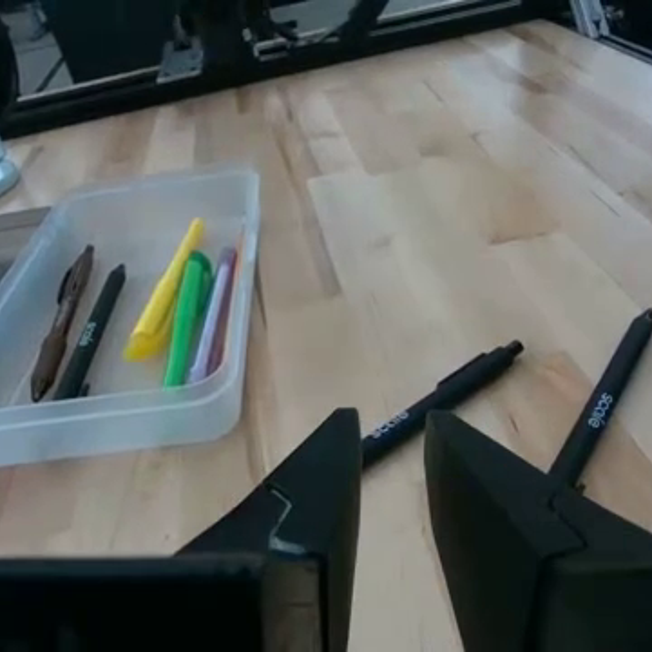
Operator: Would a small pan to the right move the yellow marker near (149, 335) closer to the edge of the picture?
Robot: Yes.
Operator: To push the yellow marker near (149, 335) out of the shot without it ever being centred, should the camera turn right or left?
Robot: Right.
